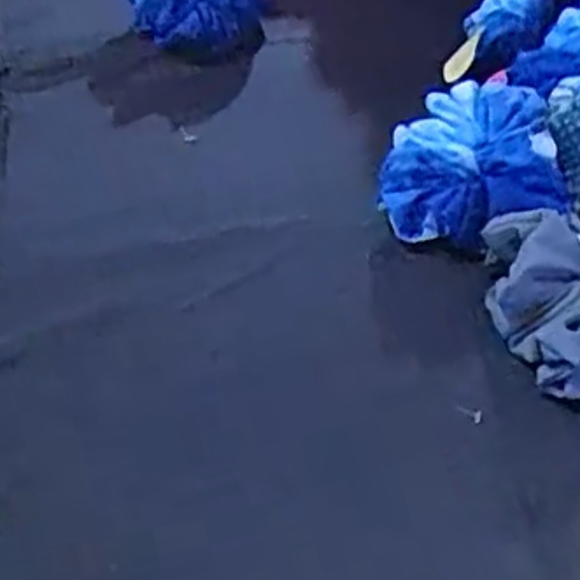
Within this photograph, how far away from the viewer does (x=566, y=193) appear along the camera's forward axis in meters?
0.563

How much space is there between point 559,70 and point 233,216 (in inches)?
8.85

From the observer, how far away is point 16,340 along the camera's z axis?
51.6 cm

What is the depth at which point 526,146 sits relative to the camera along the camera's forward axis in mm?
572

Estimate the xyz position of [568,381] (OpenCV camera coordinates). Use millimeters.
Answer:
(135, 44, 471)

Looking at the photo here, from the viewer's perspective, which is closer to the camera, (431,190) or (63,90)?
(431,190)

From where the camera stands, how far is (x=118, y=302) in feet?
1.724

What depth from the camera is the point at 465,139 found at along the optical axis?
0.585 metres

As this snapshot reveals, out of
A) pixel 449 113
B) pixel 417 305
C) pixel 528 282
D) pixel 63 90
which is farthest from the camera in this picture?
pixel 63 90

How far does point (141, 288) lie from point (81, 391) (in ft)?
0.209

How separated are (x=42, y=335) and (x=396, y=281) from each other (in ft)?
0.638

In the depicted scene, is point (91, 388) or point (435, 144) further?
point (435, 144)

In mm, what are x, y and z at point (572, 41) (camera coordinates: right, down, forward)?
(180, -158, 621)

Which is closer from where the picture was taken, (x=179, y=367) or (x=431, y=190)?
(x=179, y=367)

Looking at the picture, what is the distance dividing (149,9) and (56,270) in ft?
0.843

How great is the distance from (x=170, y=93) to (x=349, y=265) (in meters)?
0.218

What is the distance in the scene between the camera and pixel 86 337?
51.5cm

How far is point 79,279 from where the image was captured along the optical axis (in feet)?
1.802

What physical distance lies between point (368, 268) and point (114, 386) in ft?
0.512

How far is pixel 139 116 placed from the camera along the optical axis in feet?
2.227

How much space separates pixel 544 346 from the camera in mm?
470

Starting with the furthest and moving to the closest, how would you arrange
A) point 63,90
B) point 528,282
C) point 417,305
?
point 63,90, point 417,305, point 528,282

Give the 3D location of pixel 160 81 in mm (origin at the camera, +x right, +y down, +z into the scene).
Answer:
(-93, -150, 709)
